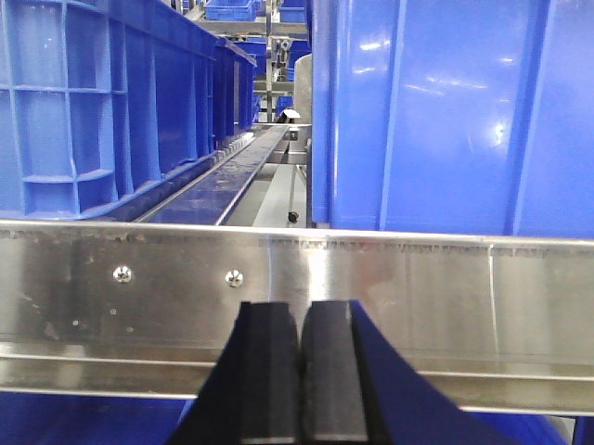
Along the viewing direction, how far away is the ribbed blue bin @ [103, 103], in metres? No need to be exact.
0.31 metres
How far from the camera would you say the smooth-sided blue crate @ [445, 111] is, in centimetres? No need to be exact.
24 centimetres
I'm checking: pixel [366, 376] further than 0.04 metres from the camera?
yes
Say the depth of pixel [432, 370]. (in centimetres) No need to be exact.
25 centimetres
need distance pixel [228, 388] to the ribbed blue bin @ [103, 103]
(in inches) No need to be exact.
11 inches
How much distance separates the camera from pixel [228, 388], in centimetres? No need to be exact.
8 centimetres
